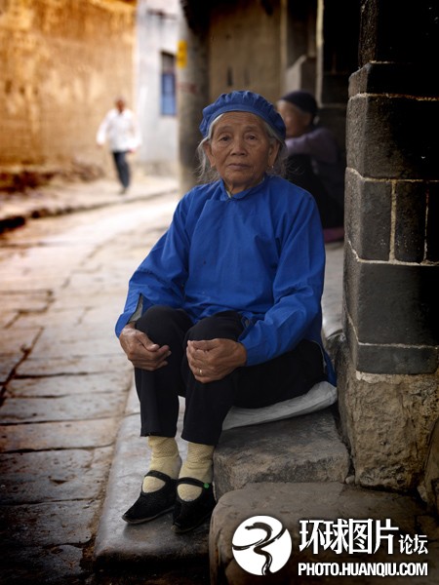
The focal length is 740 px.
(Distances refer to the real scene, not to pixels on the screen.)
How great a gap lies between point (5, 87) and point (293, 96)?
10276mm

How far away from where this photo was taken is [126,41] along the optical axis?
17.7m

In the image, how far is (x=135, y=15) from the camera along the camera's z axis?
1806 cm

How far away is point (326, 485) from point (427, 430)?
1.10 feet

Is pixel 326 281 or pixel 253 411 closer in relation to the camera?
pixel 253 411

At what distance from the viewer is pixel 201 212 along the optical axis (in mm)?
2512

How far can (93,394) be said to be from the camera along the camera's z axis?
3699 millimetres

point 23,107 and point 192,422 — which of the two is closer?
point 192,422

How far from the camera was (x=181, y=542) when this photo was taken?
2.20 metres

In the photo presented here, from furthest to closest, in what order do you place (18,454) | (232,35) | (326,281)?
(232,35)
(326,281)
(18,454)

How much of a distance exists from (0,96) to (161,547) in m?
12.9

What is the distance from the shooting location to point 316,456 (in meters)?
2.21

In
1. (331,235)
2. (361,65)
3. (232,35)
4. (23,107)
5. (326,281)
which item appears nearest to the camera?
(361,65)

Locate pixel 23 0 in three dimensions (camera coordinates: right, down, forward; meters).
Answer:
(-3.64, -5.44, 13.78)

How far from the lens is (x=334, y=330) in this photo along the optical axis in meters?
2.82

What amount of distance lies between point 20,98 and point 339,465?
13393mm

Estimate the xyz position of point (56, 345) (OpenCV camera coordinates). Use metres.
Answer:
(-1.00, 0.32, 4.52)

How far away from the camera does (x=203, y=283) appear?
2.46m

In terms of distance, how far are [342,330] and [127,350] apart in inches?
31.3

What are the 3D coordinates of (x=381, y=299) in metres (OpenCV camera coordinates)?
(0.45, 0.02, 2.06)

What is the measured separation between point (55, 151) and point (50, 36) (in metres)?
2.27

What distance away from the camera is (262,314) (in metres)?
2.39

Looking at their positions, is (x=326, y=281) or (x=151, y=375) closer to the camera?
(x=151, y=375)
